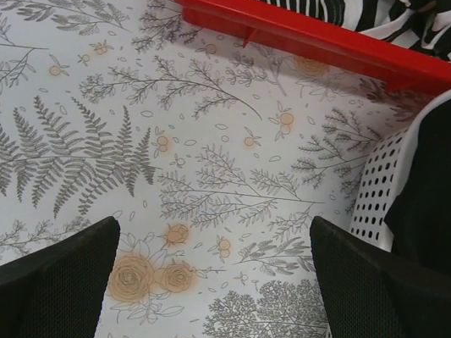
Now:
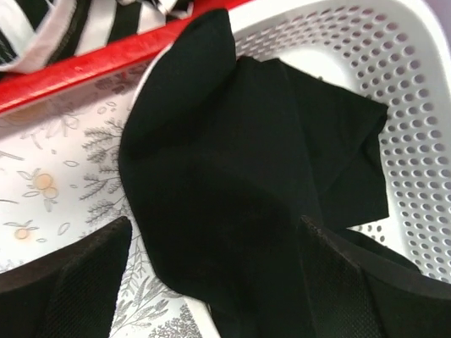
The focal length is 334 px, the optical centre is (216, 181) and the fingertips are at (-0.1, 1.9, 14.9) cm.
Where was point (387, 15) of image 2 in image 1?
out of view
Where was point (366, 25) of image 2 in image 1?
out of view
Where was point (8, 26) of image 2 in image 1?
[347, 14]
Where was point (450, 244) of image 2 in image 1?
out of view
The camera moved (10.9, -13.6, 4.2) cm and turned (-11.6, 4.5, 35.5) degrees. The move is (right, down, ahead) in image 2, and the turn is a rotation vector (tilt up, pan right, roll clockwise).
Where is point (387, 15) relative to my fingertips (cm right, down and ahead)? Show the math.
Same point in image 1: out of view, so can't triangulate
Depth by eye ~ 22.9 cm
Right of the camera ~ 12.0 cm
Down from the camera ~ -11.6 cm
Offset = (right, down, depth) - fingertips = (12.0, -11.6, 22.9) - (-0.1, 1.9, 14.9) = (12.1, -13.5, 8.0) cm
Between the fingers? no
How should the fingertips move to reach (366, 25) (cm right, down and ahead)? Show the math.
Same point in image 1: out of view, so can't triangulate
Depth by eye ~ 24.4 cm
Right of the camera ~ 11.2 cm
Down from the camera ~ -11.5 cm
Offset = (right, down, depth) - fingertips = (11.2, -11.5, 24.4) - (-0.1, 1.9, 14.9) = (11.3, -13.4, 9.5) cm
Between the fingers? no
